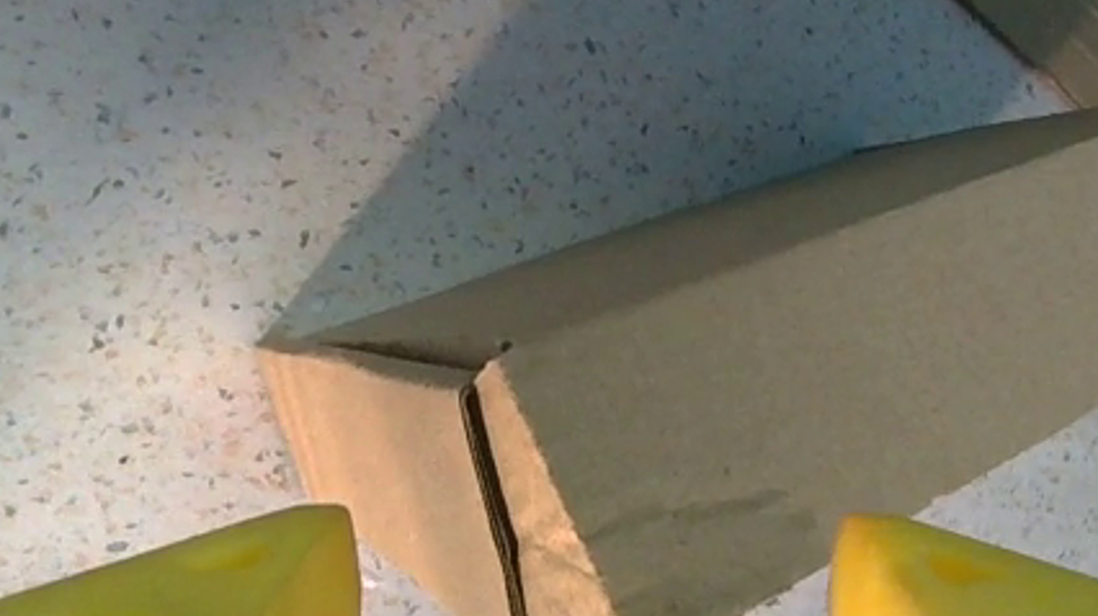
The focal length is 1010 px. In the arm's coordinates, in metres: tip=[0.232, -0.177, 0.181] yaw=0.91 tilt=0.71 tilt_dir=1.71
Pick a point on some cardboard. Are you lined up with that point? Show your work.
Cardboard: at (617, 436)
Where the gripper would land, going straight down: (311, 396)
Error right in the image ≈ 0.016 m
Error up in the image ≈ 0.006 m (as if seen from straight overhead; perspective puts the point's pixel below the landing spot)
Image right, in the arm's axes = (cos(yaw), sin(yaw)) = (cos(0.91), sin(0.91)) = (0.614, 0.790)
Image up, in the arm's axes = (-sin(yaw), cos(yaw)) = (-0.790, 0.614)
Move = error right · image right + error up · image up = 0.016 · (0.614, 0.790) + 0.006 · (-0.790, 0.614) = (0.005, 0.016) m
Target = tip + move = (0.232, -0.177) + (0.005, 0.016) = (0.237, -0.161) m
Length of the move = √(0.005² + 0.016²) = 0.017 m
Lined up (within 0.02 m)? 0.017 < 0.02, so yes
